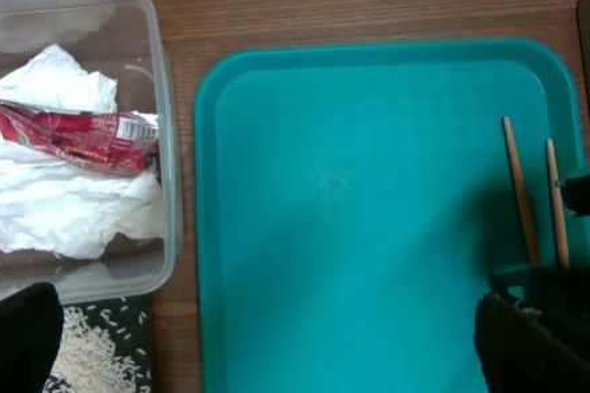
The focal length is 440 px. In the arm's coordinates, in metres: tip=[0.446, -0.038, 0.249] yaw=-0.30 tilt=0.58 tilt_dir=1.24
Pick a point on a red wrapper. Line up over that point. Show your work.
Red wrapper: pixel (71, 138)
Going straight down, the gripper lands at: (263, 233)
Offset right in the image ≈ -0.142 m
Offset up in the image ≈ 0.071 m
Image right, in the arm's axes = (cos(yaw), sin(yaw)) = (cos(-0.30), sin(-0.30)) = (0.955, -0.296)
Image up, in the arm's axes = (-sin(yaw), cos(yaw)) = (0.296, 0.955)
Move = offset right · image right + offset up · image up = -0.142 · (0.955, -0.296) + 0.071 · (0.296, 0.955) = (-0.115, 0.110) m
Goal = tip + move = (0.446, -0.038) + (-0.115, 0.110) = (0.331, 0.072) m
Distance to move = √((-0.115)² + 0.110²) = 0.159 m
Lined up already (within 0.02 m)? 0.159 ≥ 0.02, so no
